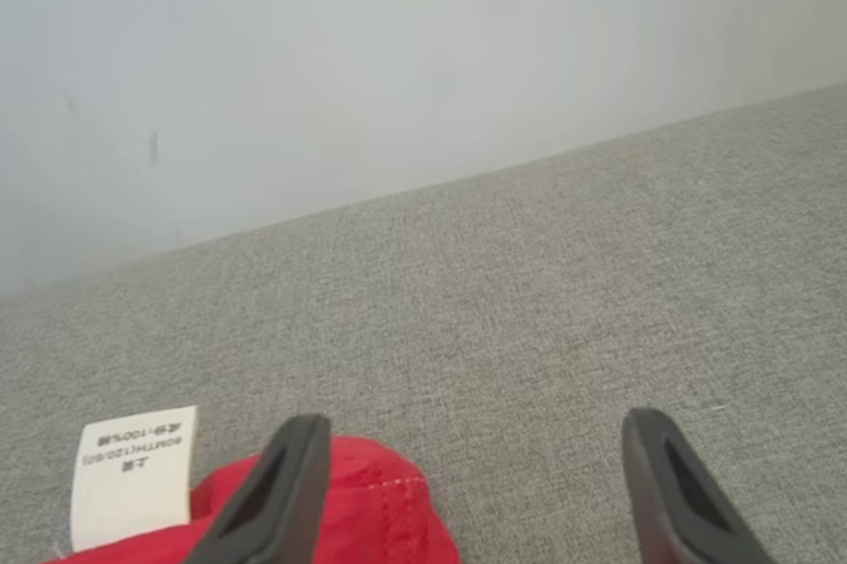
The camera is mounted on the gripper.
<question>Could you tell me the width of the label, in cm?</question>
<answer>2.5 cm.</answer>
